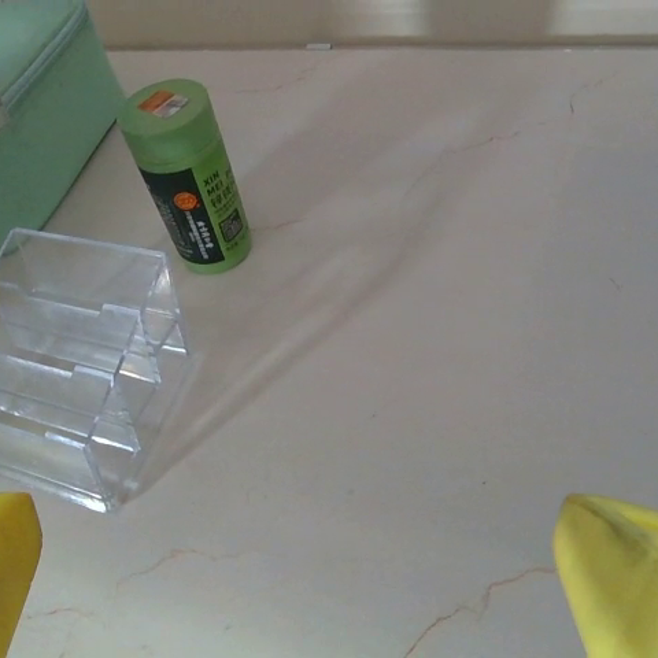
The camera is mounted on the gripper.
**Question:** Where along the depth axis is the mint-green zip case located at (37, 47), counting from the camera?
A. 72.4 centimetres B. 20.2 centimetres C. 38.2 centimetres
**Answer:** C

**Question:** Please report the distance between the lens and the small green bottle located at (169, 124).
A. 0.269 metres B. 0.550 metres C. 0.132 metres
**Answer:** A

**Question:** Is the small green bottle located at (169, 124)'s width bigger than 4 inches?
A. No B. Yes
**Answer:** A

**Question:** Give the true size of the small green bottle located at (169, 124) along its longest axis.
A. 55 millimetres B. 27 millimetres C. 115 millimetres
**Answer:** C

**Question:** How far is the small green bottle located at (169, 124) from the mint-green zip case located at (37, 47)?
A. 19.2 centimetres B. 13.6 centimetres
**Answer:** A

